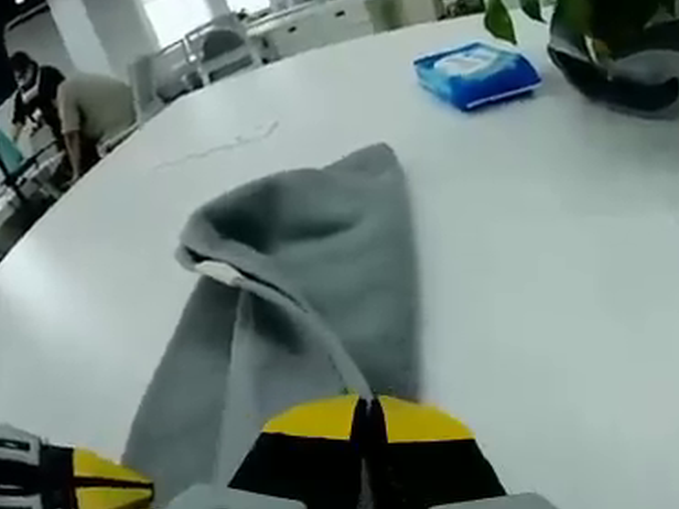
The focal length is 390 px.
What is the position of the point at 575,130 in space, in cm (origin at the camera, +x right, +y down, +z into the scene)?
(22.0, -11.1, 29.9)

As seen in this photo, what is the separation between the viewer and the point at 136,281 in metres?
0.366

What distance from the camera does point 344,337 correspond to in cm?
20.6

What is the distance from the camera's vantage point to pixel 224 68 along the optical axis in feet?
8.300

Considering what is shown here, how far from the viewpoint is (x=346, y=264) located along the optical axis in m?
0.248

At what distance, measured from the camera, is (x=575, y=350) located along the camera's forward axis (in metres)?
0.164

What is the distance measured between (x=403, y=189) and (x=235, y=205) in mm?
135

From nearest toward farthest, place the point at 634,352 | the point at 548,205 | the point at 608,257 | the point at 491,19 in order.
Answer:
the point at 634,352
the point at 608,257
the point at 548,205
the point at 491,19

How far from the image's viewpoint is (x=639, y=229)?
0.643ft

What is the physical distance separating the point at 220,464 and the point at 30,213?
2292 millimetres

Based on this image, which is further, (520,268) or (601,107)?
(601,107)

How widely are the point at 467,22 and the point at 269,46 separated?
222.6cm

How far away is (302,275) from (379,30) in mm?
2725

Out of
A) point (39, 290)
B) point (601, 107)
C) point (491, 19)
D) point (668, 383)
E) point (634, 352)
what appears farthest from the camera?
point (39, 290)

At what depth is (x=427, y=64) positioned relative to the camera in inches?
18.63

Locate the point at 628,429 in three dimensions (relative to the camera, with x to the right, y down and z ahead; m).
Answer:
(0.125, 0.082, 0.123)

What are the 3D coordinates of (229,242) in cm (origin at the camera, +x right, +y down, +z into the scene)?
(-7.3, -0.7, 25.2)

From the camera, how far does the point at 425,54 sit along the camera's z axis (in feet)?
2.078

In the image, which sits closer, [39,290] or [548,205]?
[548,205]

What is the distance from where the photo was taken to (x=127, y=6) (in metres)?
3.218

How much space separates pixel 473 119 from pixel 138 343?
0.392m

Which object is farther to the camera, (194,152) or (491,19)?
(194,152)

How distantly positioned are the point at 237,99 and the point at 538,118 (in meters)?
0.712
